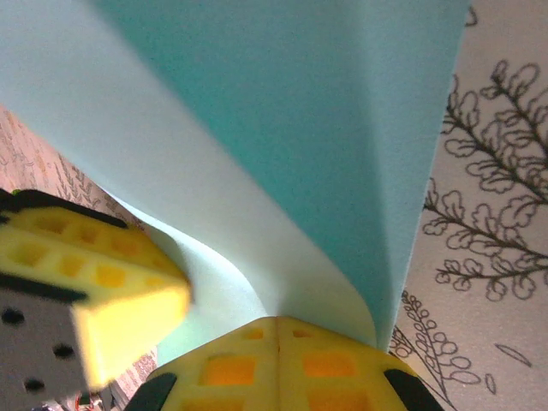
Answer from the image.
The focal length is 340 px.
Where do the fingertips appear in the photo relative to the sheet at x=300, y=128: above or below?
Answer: below
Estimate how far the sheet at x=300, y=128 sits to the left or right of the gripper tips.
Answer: right: 0.3 cm
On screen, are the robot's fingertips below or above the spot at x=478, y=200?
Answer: below
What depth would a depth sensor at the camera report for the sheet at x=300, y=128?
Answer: roughly 6.6 cm
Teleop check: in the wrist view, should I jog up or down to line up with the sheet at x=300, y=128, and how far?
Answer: up: 5.7 cm
